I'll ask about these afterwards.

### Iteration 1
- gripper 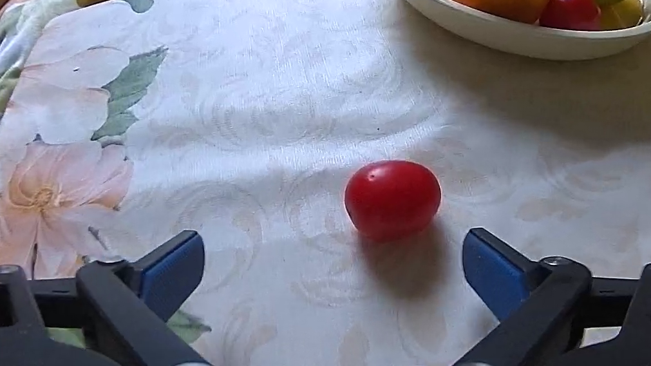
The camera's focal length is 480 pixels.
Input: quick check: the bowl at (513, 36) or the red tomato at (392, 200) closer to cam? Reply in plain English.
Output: The red tomato, it seems.

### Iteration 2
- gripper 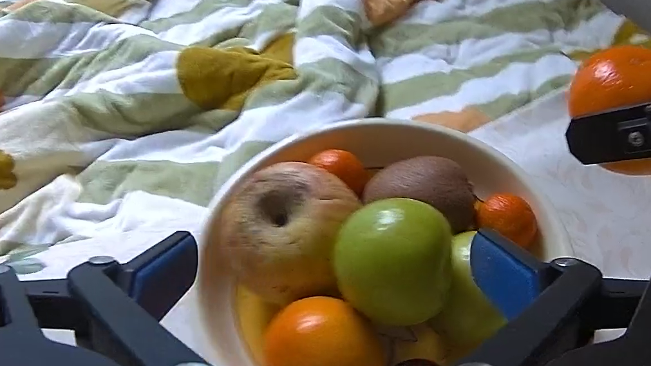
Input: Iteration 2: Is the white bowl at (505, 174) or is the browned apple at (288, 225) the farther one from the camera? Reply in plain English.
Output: Looks like the white bowl.
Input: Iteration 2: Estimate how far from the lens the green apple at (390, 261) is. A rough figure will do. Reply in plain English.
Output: Depth: 18 cm.
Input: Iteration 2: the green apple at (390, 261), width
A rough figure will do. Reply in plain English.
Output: About 5 cm.
